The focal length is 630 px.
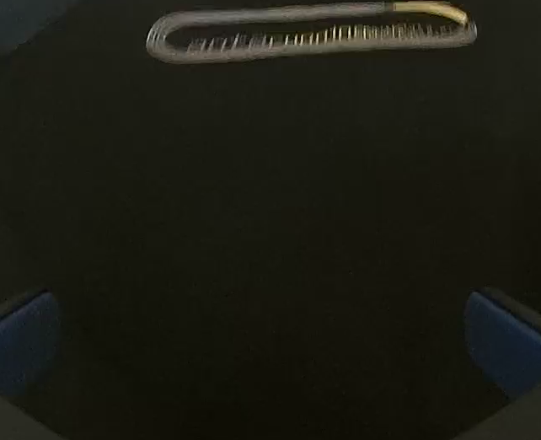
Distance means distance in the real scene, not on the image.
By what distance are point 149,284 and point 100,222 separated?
1.82 inches

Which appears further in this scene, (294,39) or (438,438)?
(294,39)

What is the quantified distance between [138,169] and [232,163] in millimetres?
49

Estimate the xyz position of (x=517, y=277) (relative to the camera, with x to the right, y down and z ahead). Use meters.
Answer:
(0.111, 0.028, 0.268)

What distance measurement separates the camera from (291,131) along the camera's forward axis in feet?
1.116

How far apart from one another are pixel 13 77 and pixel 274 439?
0.289m

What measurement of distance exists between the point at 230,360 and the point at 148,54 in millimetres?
245

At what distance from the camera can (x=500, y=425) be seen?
0.073 meters

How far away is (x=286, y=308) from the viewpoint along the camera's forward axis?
261 millimetres

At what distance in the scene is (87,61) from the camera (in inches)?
15.70

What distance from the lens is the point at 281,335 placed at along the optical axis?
252 millimetres

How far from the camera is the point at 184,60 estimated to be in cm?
40.4

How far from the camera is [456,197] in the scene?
29.5 centimetres

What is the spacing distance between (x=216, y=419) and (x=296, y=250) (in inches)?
3.55

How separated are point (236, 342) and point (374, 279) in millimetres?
67

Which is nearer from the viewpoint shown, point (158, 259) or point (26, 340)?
point (26, 340)

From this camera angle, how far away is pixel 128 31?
42.8cm

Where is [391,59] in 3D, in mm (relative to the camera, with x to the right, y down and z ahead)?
(79, -103, 394)

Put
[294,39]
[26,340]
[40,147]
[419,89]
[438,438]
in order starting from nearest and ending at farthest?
[26,340]
[438,438]
[40,147]
[419,89]
[294,39]

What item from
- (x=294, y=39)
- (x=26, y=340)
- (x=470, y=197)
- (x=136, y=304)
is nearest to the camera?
(x=26, y=340)

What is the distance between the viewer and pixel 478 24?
429 mm

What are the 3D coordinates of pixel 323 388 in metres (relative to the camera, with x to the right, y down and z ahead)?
(0.020, 0.065, 0.237)

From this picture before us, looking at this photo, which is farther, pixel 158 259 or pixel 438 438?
pixel 158 259
